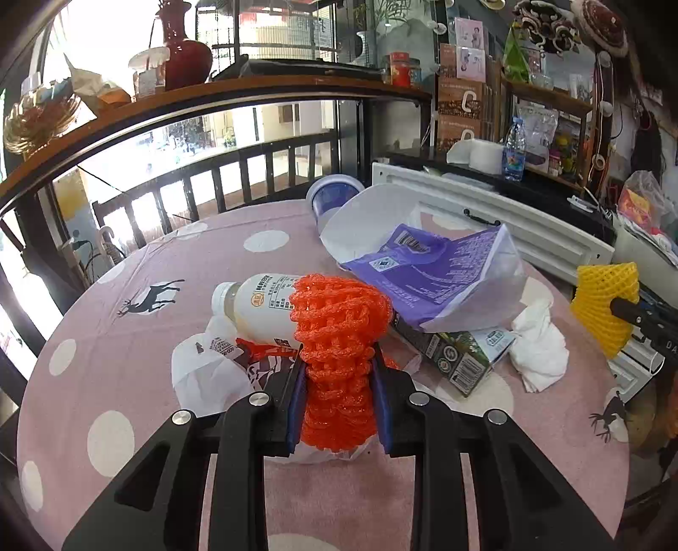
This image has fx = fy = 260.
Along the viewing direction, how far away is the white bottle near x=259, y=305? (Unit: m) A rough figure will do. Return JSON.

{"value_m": 0.19}

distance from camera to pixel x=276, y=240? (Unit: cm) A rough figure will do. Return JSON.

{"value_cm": 39}

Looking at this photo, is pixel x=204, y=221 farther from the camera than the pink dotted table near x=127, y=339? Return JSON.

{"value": true}

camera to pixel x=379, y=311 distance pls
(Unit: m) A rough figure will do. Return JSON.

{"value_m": 0.11}

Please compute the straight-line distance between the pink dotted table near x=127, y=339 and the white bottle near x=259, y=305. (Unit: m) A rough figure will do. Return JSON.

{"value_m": 0.20}

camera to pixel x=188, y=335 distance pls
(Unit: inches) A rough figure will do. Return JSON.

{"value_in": 9}

